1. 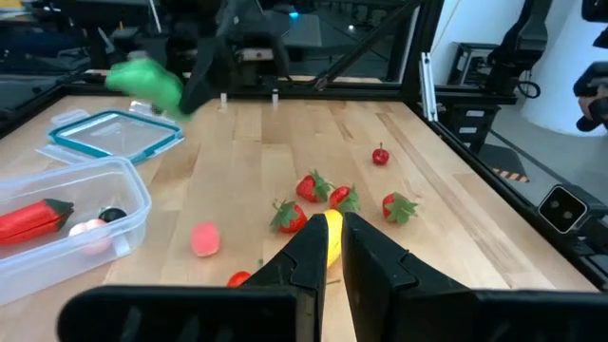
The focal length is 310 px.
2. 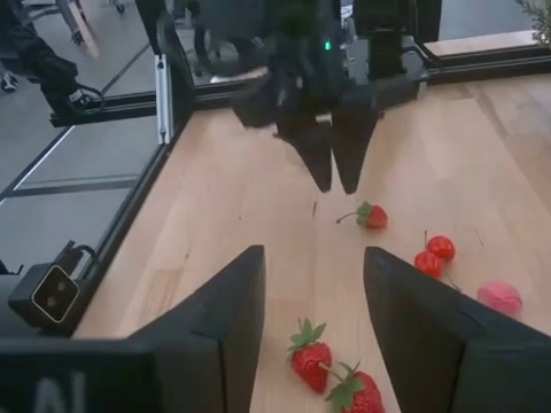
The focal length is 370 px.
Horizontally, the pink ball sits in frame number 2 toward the right.
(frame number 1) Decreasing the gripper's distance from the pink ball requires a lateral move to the left.
